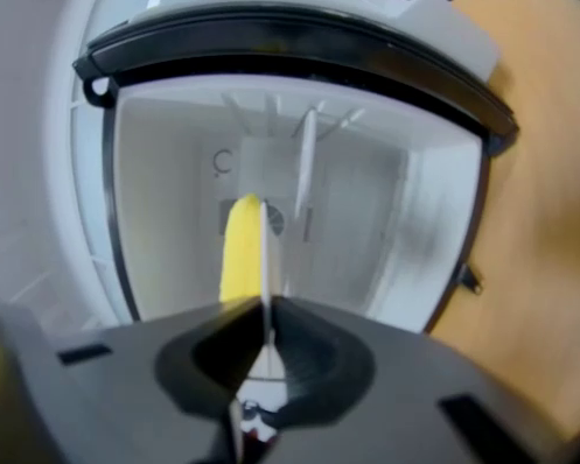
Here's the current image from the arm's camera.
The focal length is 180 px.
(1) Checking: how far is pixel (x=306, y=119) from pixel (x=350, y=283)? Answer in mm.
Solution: roughly 376mm
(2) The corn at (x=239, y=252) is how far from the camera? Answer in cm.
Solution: Approximately 13.9cm.
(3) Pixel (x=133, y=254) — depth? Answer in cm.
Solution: 15.1cm or so.
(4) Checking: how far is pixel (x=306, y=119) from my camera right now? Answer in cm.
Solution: Roughly 16.1cm from the viewpoint.
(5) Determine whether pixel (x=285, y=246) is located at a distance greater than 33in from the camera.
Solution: Nope
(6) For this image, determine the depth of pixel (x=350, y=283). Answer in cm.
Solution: Depth: 41.8cm.
